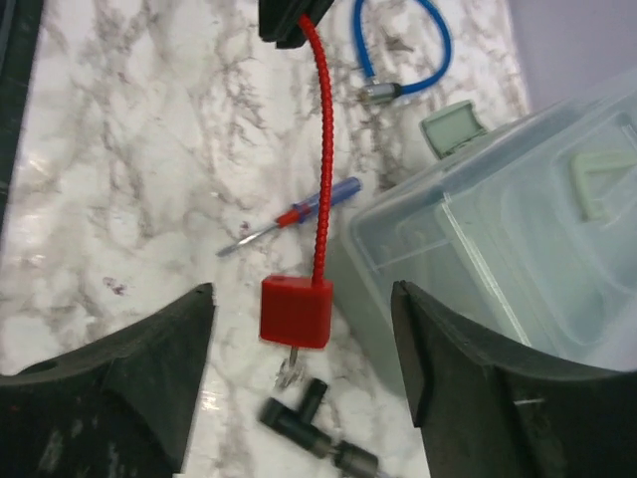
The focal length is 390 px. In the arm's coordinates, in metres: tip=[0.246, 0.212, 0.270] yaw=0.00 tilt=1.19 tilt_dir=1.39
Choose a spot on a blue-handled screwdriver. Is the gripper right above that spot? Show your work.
Blue-handled screwdriver: pixel (304, 209)
Spot straight below the gripper: (208, 332)
Error right in the image ≈ 0.090 m
Error up in the image ≈ 0.132 m
Image right, in the arm's axes = (cos(yaw), sin(yaw)) = (cos(0.00), sin(0.00)) = (1.000, 0.000)
Image up, in the arm's axes = (-sin(yaw), cos(yaw)) = (0.000, 1.000)
Move = error right × image right + error up × image up = 0.090 × (1.000, 0.000) + 0.132 × (0.000, 1.000) = (0.090, 0.132) m
New position = tip + move = (0.246, 0.212) + (0.090, 0.132) = (0.336, 0.344) m
Length of the move = √(0.090² + 0.132²) = 0.160 m
Lined up (within 0.02 m)? 0.160 ≥ 0.02, so no
